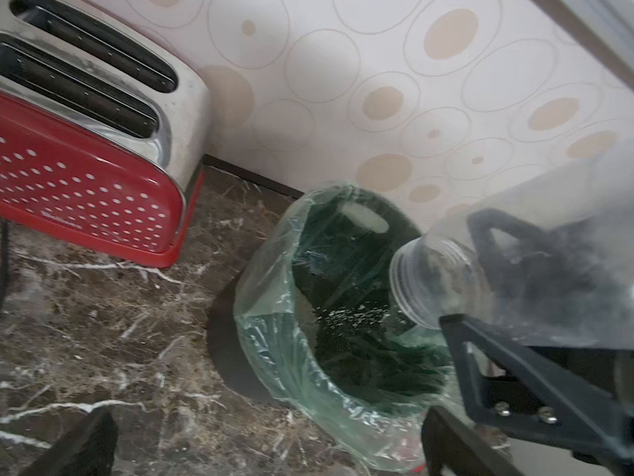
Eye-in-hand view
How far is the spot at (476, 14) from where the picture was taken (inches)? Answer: Approximately 16.0 inches.
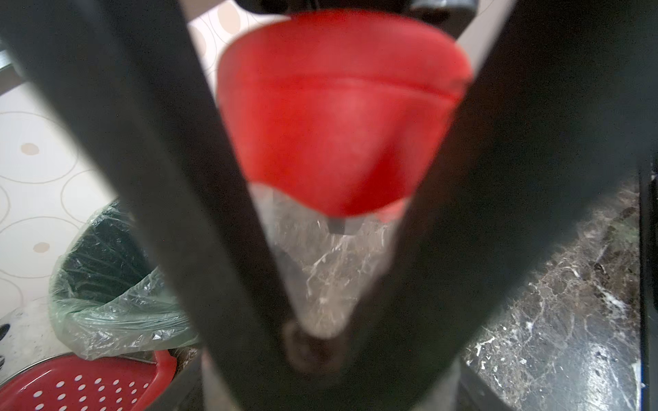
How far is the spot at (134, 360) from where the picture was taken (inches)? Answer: Approximately 13.8 inches.
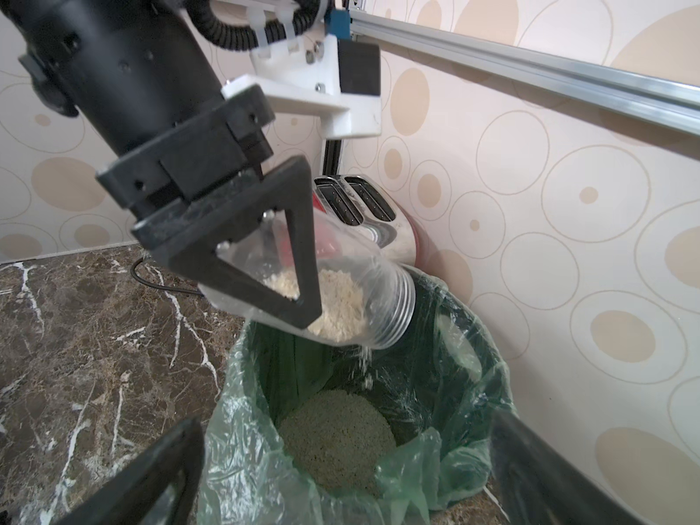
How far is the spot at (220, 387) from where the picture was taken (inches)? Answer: Approximately 16.8 inches.
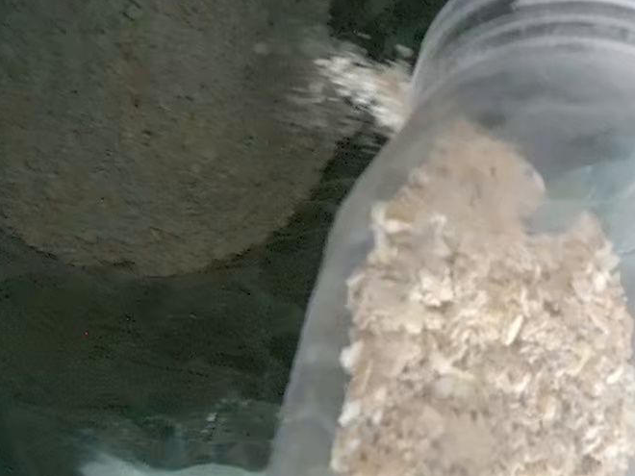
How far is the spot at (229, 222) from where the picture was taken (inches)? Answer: Approximately 13.5 inches.
